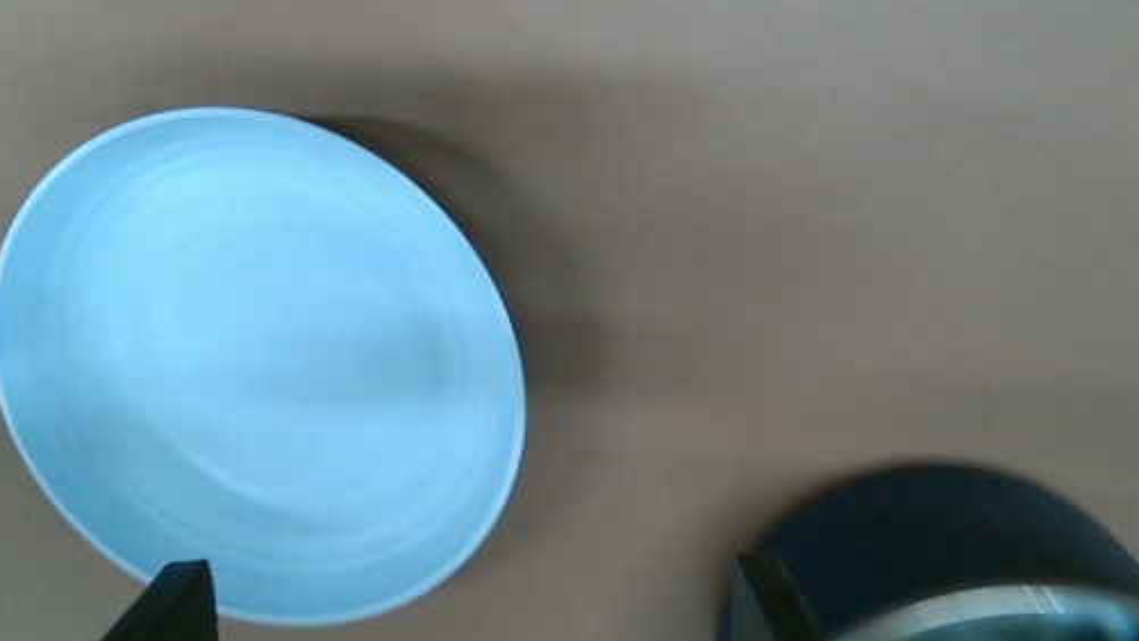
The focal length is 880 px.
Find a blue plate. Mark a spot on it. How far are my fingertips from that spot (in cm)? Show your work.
Where the fingertips would meet: pixel (475, 573), depth: about 16.4 cm
Blue plate: pixel (258, 364), depth: about 33.1 cm
Forward = object depth - fingertip depth = 33.1 - 16.4 = 16.7 cm
Right of the fingertips: about -9.3 cm
Down from the fingertips: about -1.8 cm
Distance = sqrt(forward^2 + right^2 + down^2) = sqrt(16.7^2 + (-9.3)^2 + (-1.8)^2) = 19.2 cm
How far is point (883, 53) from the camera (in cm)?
27.7
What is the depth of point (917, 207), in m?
0.287
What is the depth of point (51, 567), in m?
0.369
